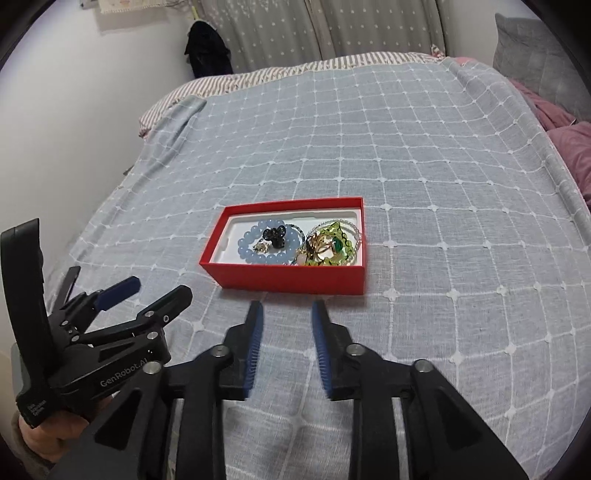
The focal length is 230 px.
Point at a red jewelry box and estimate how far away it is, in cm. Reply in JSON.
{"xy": [292, 279], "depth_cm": 23.1}
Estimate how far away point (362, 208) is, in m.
0.239
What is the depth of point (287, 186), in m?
0.391
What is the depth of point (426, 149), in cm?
37.9
